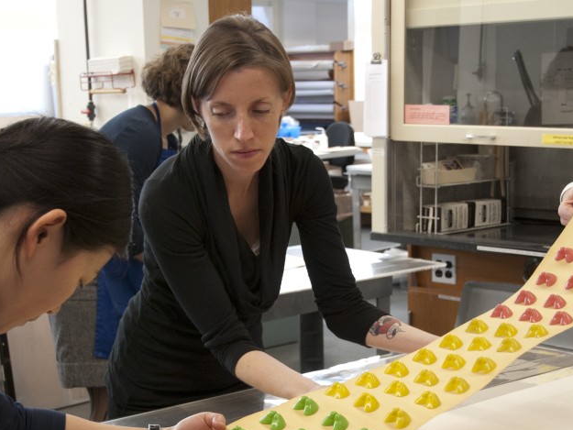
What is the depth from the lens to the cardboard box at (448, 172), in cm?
303.5
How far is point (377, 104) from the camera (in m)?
3.037
